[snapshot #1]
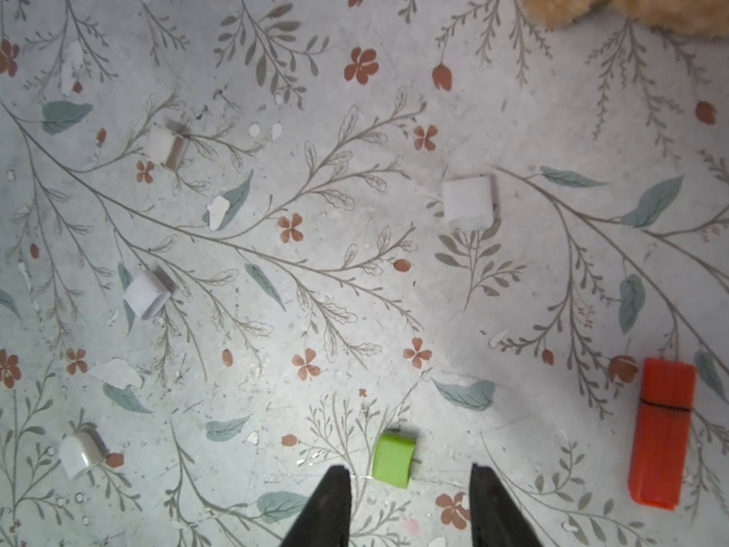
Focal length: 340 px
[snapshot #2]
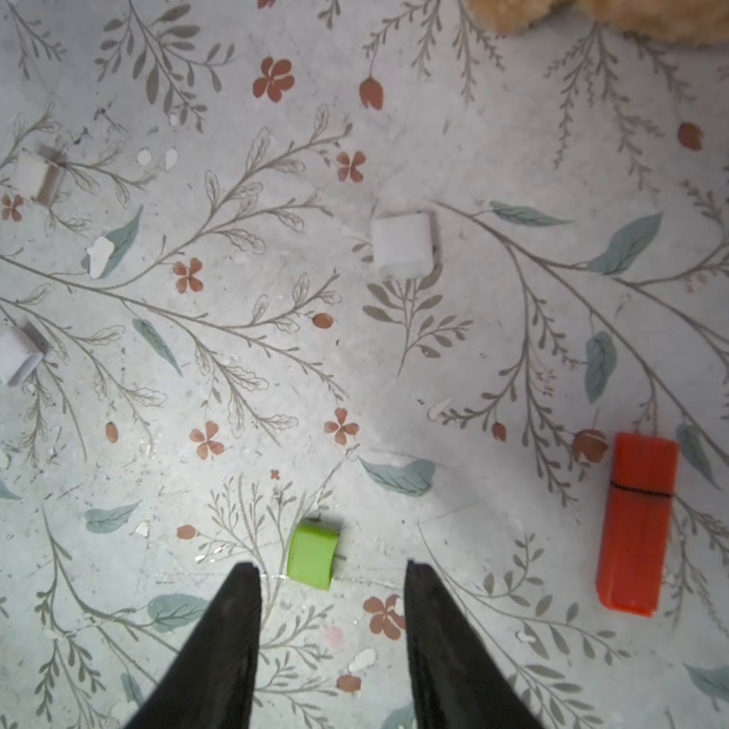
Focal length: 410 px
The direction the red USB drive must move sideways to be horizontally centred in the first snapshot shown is left.
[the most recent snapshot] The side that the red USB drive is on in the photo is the right.
